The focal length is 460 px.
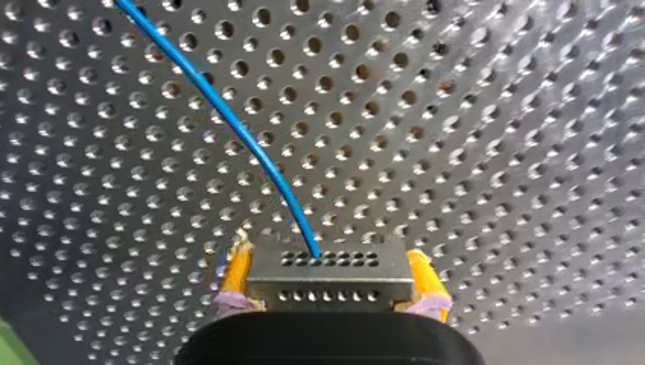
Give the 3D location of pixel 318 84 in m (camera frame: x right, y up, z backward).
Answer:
(-0.003, 0.059, -0.245)

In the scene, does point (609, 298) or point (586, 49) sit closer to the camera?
point (586, 49)

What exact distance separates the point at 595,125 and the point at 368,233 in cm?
13.7

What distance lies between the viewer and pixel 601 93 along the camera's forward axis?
235mm

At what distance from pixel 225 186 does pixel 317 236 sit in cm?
6.5

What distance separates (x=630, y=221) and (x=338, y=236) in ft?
0.57

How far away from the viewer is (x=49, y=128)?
10.52 inches

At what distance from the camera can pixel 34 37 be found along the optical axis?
239 millimetres

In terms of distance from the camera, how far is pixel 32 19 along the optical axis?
234 mm

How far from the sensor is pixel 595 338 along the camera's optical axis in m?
0.31

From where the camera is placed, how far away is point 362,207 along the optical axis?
0.28m

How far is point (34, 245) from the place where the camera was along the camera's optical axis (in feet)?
1.00

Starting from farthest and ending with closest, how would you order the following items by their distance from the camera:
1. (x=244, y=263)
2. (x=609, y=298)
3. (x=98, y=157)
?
1. (x=609, y=298)
2. (x=98, y=157)
3. (x=244, y=263)

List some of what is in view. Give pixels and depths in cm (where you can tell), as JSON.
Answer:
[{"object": "thin blue cable", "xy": [228, 114]}, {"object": "silver perforated metal table", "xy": [493, 152], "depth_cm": 25.4}]

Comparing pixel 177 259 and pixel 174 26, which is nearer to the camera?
pixel 174 26

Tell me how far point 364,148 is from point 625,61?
136 millimetres

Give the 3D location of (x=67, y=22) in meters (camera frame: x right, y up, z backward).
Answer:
(-0.131, 0.088, -0.234)

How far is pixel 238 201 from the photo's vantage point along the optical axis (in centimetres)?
27.8
